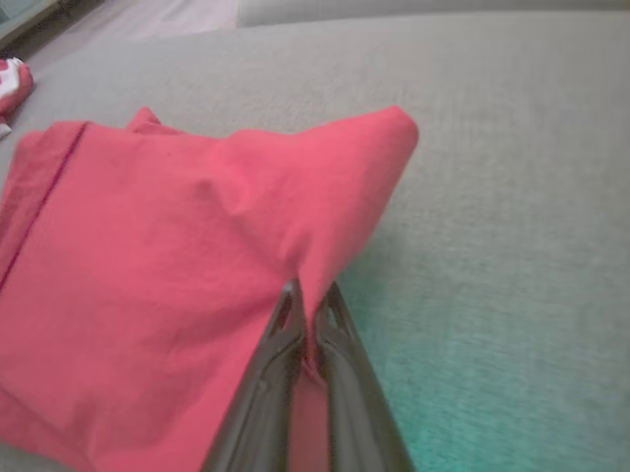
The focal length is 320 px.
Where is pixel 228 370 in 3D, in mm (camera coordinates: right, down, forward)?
(-31, 49, 113)

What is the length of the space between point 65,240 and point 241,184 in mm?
97

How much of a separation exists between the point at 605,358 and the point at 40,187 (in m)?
0.271

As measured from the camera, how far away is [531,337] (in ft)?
0.381

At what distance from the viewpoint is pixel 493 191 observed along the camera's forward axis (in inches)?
6.03

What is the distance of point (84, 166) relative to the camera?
0.566 ft

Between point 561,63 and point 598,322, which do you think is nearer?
point 598,322

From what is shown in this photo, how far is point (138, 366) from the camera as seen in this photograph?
0.382 ft

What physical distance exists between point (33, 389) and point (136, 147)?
12.3cm

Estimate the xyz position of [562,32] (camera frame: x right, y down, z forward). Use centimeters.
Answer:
(17.1, -14.1, 23.1)

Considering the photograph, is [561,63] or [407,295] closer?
[407,295]

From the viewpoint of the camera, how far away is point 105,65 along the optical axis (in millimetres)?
370

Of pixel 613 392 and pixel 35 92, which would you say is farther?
pixel 35 92

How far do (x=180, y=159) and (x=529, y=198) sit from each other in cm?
16.2

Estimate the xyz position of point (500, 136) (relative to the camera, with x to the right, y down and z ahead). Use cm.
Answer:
(9.6, -5.2, 17.3)

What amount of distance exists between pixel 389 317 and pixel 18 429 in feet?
0.570

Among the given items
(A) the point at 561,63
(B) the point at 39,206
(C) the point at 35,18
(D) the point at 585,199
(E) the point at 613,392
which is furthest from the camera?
(C) the point at 35,18

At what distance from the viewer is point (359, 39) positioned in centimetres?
27.5

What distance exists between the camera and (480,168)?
0.531ft

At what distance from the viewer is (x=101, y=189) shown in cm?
16.0

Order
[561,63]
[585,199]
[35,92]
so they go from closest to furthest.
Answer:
1. [585,199]
2. [561,63]
3. [35,92]

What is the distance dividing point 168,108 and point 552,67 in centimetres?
27.0

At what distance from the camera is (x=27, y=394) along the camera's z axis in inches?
4.99
